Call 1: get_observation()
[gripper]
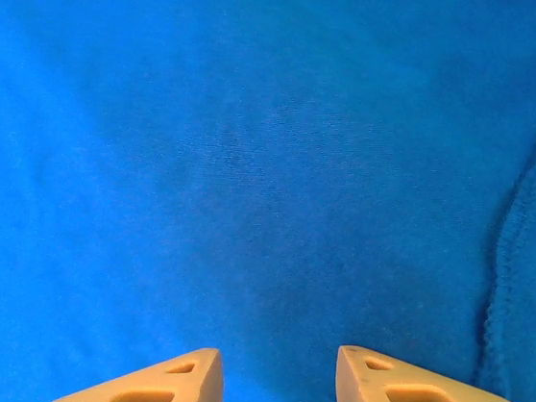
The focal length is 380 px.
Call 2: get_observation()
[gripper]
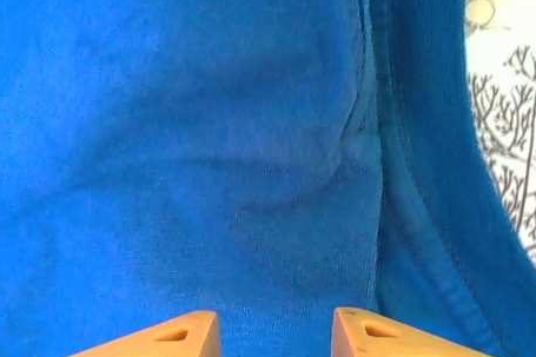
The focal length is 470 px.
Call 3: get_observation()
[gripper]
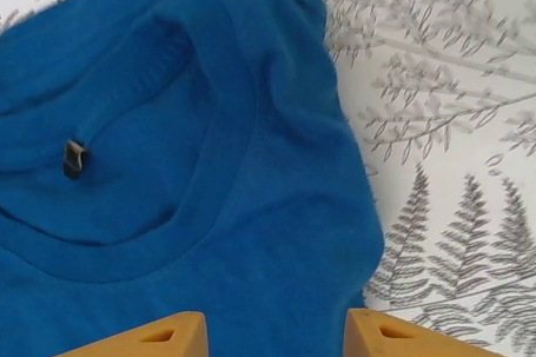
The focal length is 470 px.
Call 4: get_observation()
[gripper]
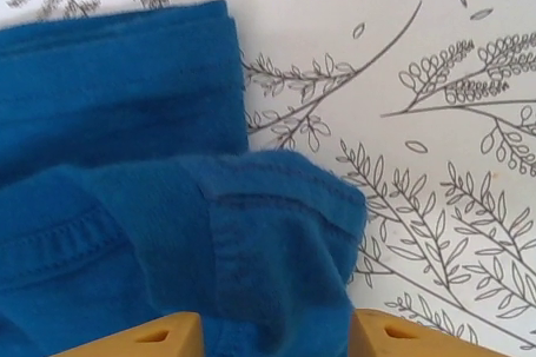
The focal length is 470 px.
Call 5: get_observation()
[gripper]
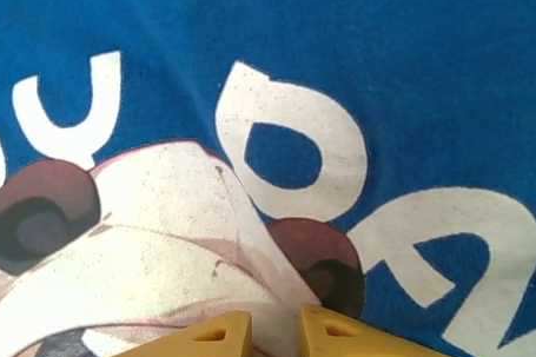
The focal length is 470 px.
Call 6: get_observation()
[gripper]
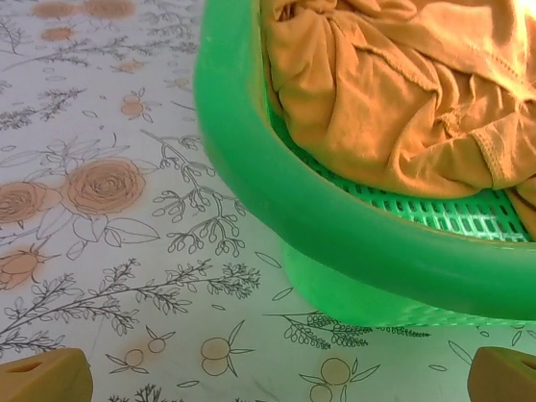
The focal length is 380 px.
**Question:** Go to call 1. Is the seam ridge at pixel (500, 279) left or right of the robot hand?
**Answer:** I'm going with right.

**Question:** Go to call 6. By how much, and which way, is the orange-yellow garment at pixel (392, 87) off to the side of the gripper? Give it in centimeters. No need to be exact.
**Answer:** It's 6 cm right.

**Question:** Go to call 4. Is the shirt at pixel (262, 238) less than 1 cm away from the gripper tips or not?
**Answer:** Nope

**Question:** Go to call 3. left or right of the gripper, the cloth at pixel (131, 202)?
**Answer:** My answer: left.

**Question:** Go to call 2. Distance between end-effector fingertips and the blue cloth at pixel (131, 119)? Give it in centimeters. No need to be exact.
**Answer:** Looks like 6 cm.

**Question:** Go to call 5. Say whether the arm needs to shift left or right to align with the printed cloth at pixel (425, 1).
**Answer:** Right, I think.

